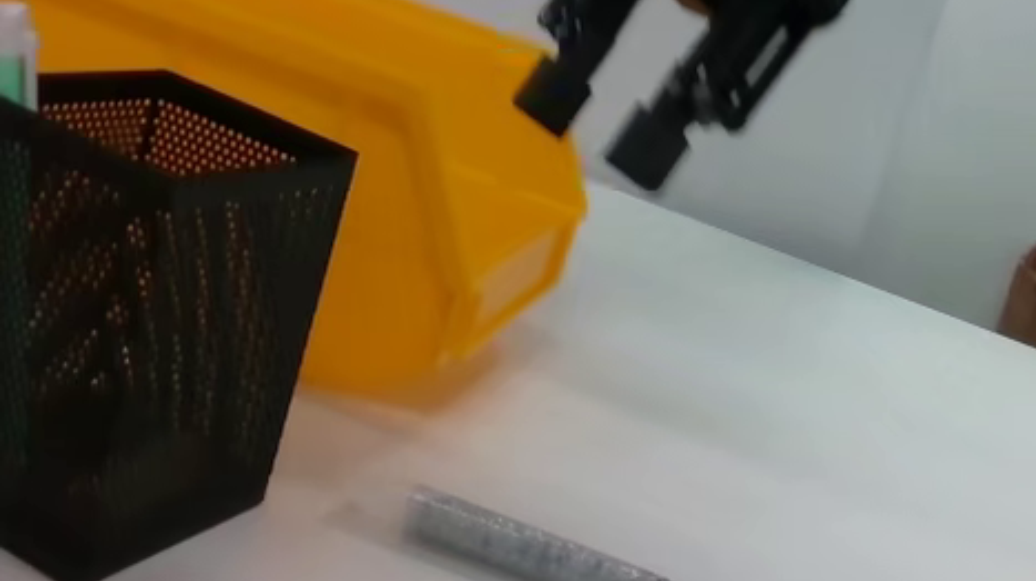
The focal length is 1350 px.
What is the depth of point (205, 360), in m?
0.341
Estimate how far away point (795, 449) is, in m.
0.552
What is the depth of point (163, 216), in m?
0.309
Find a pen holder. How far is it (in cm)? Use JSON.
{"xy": [169, 216], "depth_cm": 31.0}
